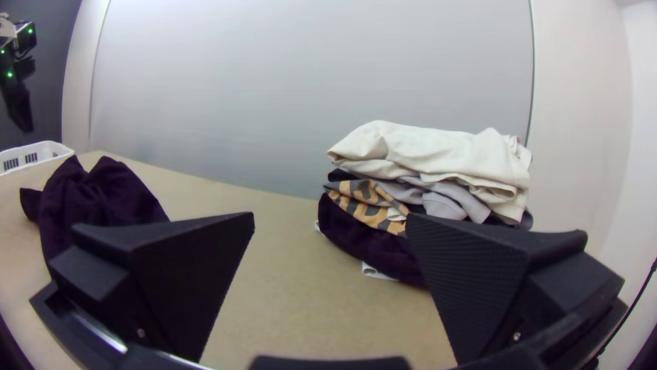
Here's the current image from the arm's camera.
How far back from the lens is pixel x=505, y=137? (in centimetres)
Its depth is about 30.0 cm.
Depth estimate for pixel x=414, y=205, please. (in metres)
It's 0.328 m away.
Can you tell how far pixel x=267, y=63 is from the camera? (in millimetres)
Maybe 620 mm.
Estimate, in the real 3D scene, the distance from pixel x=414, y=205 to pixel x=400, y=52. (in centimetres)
It's about 46.9 cm.
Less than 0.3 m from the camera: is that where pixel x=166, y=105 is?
No.
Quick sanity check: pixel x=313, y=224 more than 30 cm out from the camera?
Yes.
